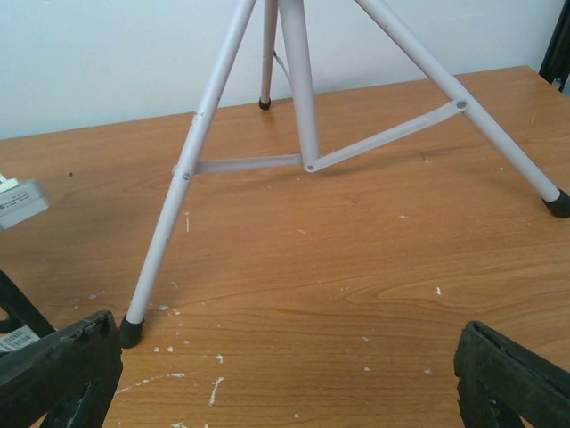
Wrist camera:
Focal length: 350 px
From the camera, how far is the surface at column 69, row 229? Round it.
42 cm
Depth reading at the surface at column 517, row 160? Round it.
29 cm
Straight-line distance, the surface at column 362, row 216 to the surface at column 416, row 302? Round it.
11 cm
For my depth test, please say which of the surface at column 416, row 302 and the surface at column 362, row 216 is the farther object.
The surface at column 362, row 216
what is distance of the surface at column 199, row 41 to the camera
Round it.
53 cm
